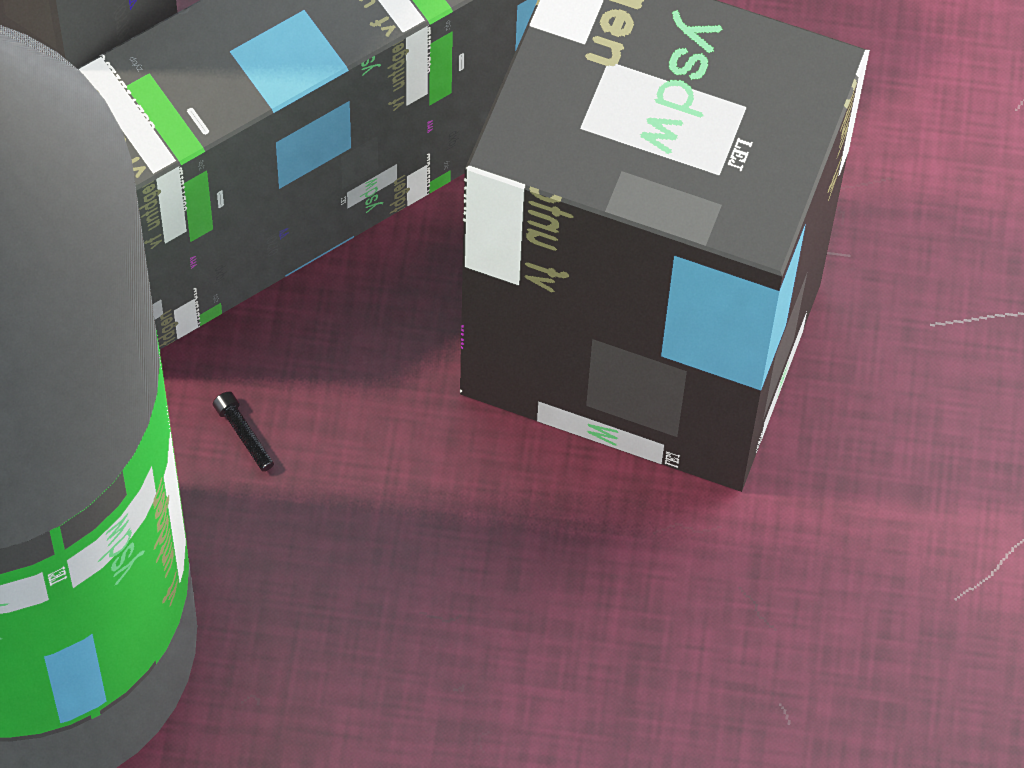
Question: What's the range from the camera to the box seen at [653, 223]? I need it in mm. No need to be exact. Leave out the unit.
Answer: 886

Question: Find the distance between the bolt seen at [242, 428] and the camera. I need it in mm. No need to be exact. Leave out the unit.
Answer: 993

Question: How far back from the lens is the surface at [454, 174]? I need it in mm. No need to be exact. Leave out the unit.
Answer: 1028

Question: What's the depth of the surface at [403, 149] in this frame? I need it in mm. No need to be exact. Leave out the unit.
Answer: 997

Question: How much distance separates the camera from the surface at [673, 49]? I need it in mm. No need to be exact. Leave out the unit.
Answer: 906

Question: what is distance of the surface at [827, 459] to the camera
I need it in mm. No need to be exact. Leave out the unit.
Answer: 998

